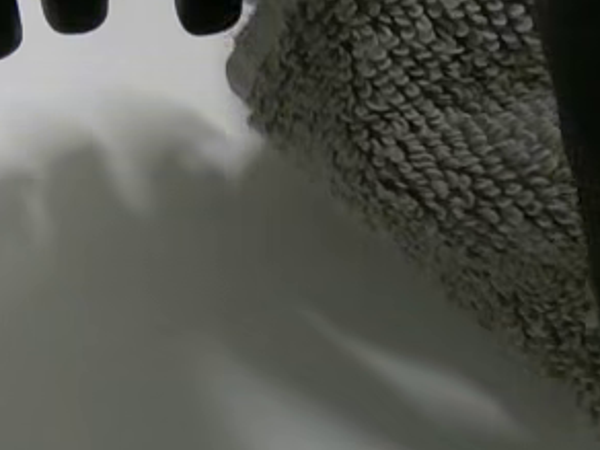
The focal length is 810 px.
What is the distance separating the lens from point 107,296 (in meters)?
0.25

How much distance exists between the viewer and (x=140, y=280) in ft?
0.84

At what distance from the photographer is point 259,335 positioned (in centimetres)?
24.1

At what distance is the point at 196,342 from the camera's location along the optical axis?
0.780 feet

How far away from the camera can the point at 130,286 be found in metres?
0.26
